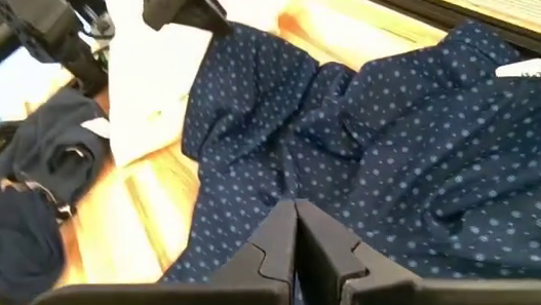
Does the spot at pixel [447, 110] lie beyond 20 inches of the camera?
No.
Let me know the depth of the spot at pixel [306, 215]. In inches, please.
3.5 inches.
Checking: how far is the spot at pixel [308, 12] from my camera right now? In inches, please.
18.5 inches.
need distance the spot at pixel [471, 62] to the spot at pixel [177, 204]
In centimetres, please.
33.6 centimetres.
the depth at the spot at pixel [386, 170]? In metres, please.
0.287 metres.
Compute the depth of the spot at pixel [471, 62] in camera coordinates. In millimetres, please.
298 millimetres.
